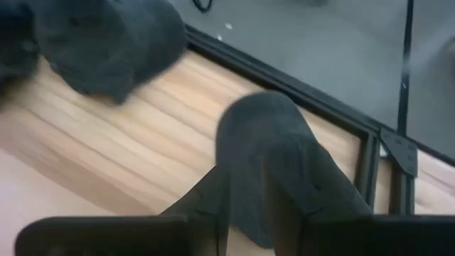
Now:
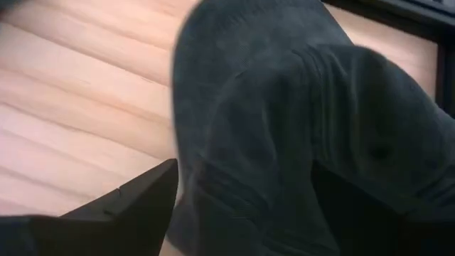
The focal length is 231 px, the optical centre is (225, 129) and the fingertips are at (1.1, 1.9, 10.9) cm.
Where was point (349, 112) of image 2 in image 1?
[302, 169]
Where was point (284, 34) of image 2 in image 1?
[277, 126]
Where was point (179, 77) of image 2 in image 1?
[221, 139]
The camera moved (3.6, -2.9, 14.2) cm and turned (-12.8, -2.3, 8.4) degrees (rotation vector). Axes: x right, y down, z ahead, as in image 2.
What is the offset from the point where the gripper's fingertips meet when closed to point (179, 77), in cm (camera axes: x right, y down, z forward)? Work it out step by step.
In image 1: (221, 139)
Lens distortion: small
Corrected for the turn = (221, 139) rotated by (12.8, 2.3, -8.4) degrees = (228, 87)
Parallax in x = 228 - 179 = 49 px
Pixels from centre = 228 - 225 = 3 px
Depth = (focal length * move right - pixels from centre * move ahead) / parallax = (231 * 3.6 - 3 * 14.2) / 49 = (831.6 - 42.6) / 49 = 789 / 49 = 16.1 cm
Right of the camera = (x - centre x) * depth / focal length = (179 - 225) * 16.1 / 231 = -3.2 cm
Down from the camera = (y - centre y) * depth / focal length = (77 - 129) * 16.1 / 231 = -3.6 cm
Offset = (right, down, depth) - fingertips = (-3.2, -3.6, 16.1) - (1.1, 1.9, 10.9) = (-4.3, -5.5, 5.2) cm
Would closing now pinch that exact spot? no
